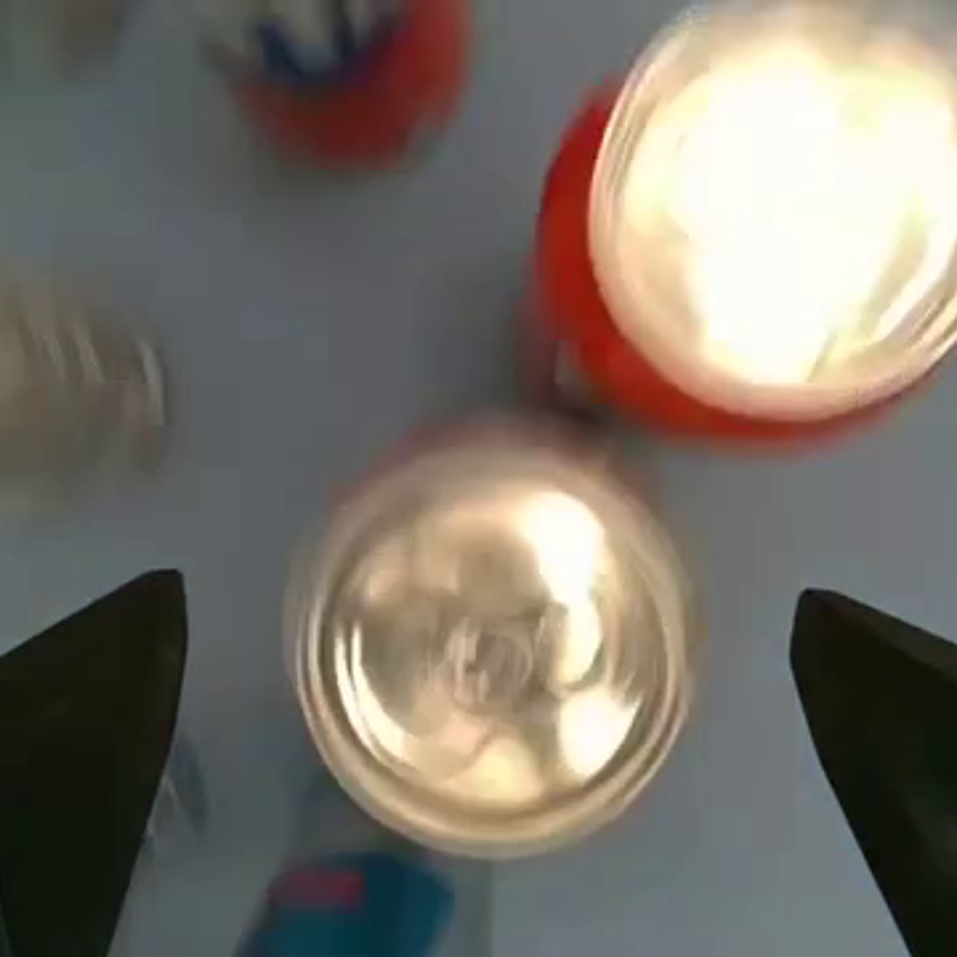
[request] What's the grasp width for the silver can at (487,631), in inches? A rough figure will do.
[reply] ~2in
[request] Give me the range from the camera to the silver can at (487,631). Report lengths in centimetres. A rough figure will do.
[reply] ~12cm
